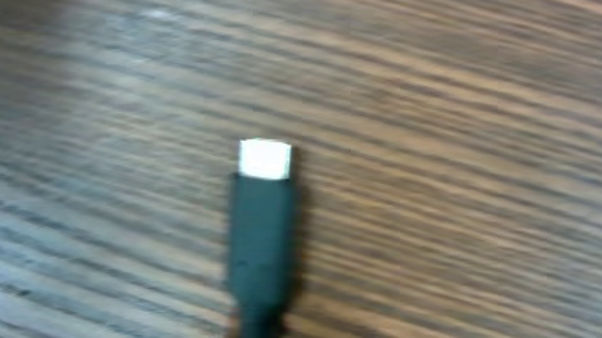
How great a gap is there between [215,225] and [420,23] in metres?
0.05

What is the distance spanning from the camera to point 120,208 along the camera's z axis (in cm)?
9.8

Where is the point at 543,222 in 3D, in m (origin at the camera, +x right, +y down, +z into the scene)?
(0.043, 0.010, 0.088)

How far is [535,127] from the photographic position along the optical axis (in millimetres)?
86

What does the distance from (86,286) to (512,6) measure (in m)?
0.10

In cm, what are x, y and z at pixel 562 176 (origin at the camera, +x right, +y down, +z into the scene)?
(4.5, 0.1, 8.6)

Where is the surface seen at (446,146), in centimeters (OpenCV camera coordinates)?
(2.6, -0.4, 8.8)

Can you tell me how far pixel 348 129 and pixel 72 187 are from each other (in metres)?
0.06

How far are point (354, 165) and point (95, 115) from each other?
0.05 m

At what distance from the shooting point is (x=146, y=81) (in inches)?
3.67

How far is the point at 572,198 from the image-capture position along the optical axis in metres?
0.09

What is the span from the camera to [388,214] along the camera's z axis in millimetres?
91

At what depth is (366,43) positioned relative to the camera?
0.285 feet

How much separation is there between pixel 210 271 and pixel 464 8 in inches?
2.62

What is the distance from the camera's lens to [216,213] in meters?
0.10

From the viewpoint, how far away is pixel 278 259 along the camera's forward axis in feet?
0.30

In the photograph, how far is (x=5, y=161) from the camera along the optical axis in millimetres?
100
